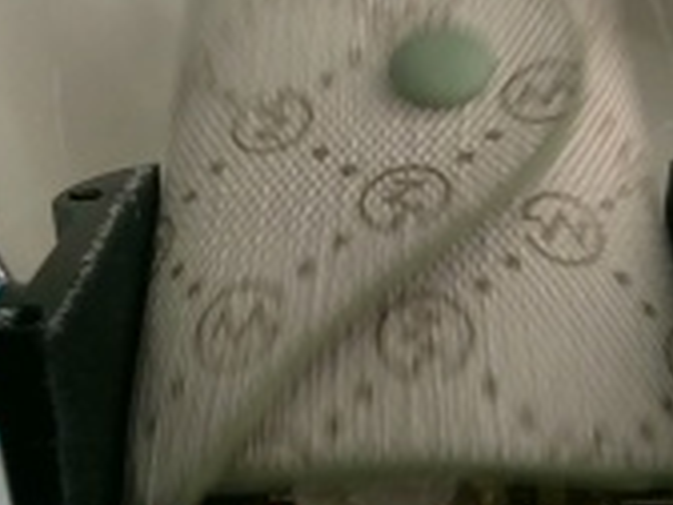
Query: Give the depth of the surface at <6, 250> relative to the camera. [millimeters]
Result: The distance from the camera to the surface at <6, 250> comes out to 101 millimeters.
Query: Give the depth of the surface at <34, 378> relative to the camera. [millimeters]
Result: The distance from the camera to the surface at <34, 378> comes out to 72 millimeters.
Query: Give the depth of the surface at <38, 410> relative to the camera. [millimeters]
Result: The distance from the camera to the surface at <38, 410> comes out to 73 millimeters.
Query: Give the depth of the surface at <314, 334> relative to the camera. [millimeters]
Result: The distance from the camera to the surface at <314, 334> comes out to 83 millimeters.
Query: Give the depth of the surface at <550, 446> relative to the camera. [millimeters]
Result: The distance from the camera to the surface at <550, 446> comes out to 79 millimeters.
